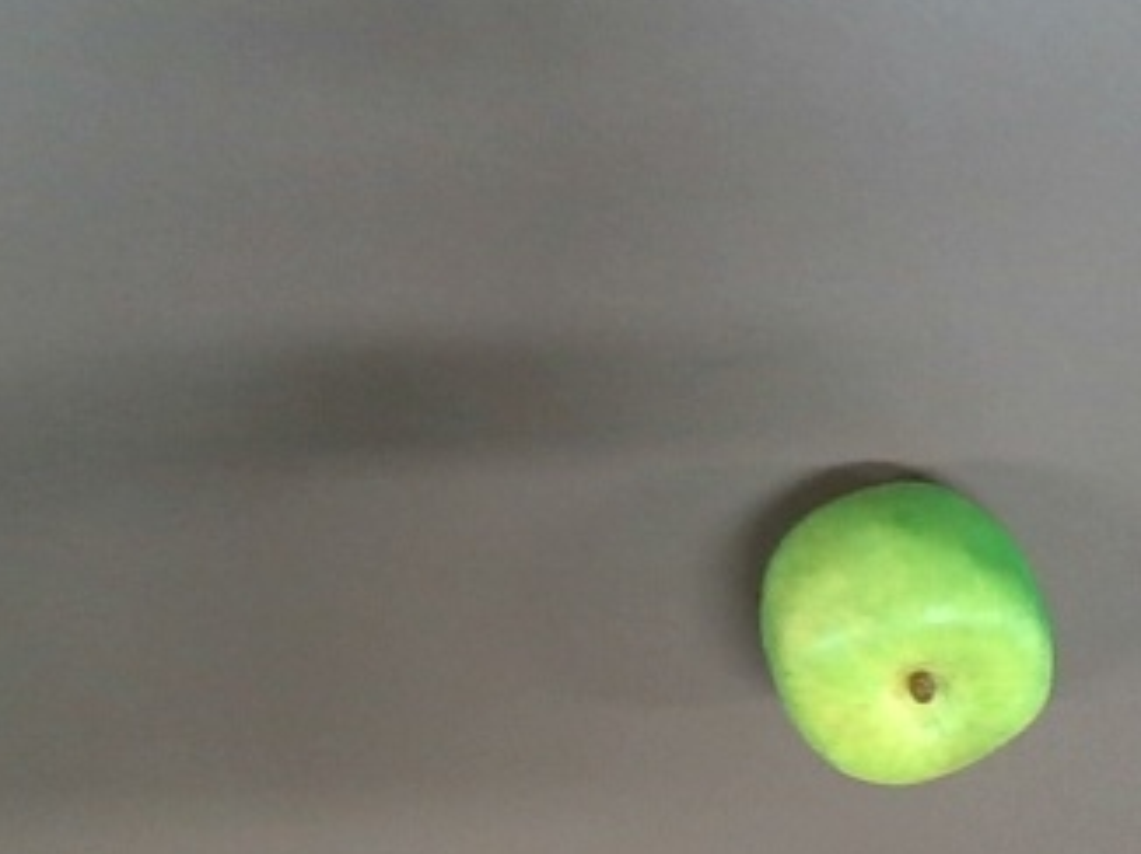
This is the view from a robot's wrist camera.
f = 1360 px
How wide is the apple where the fingers would close on it?
7.3 centimeters

Let me know the depth of the apple.
35.2 centimeters

